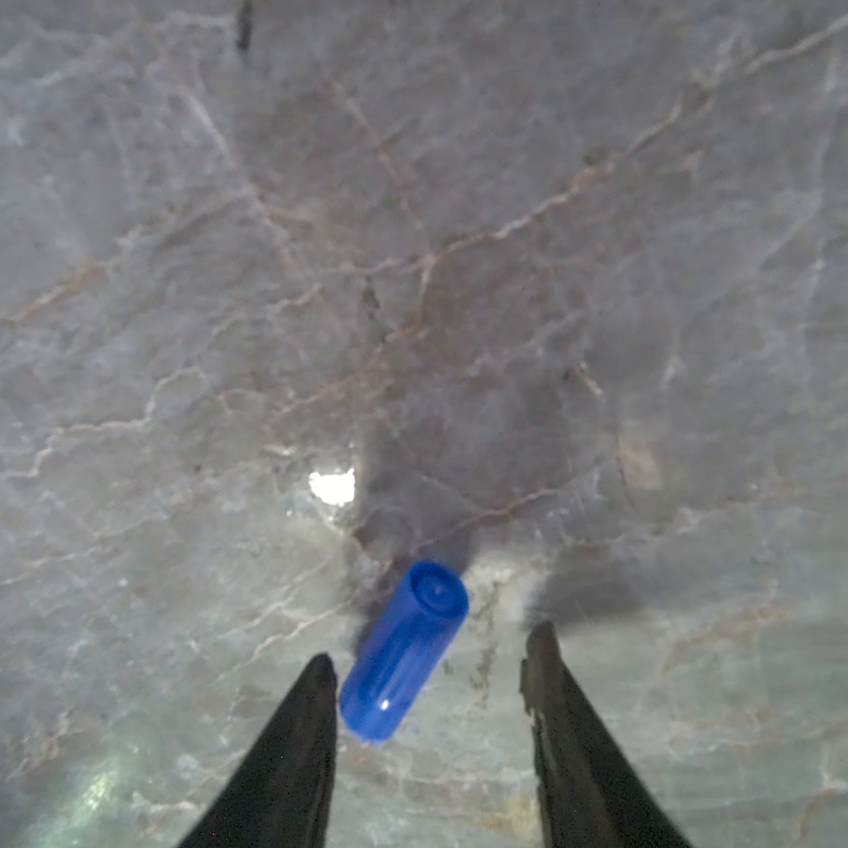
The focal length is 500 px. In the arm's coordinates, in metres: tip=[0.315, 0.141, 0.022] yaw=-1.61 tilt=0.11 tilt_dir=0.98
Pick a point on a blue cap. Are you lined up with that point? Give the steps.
Blue cap: pixel (418, 624)
Where the gripper would land: (428, 682)
Gap right in the picture: about -0.001 m
Gap up in the picture: about 0.011 m
Picture right, in the arm's axes = (cos(yaw), sin(yaw)) = (cos(-1.61), sin(-1.61)) = (-0.039, -0.999)
Picture up, in the arm's axes = (-sin(yaw), cos(yaw)) = (0.999, -0.039)
Move = gap right * picture right + gap up * picture up = -0.001 * (-0.039, -0.999) + 0.011 * (0.999, -0.039) = (0.011, 0.001) m
Goal = tip + move = (0.315, 0.141) + (0.011, 0.001) = (0.326, 0.142) m
Distance to move = sqrt(0.011^2 + 0.001^2) = 0.011 m
Lined up (within 0.02 m)? 0.011 < 0.02, so yes
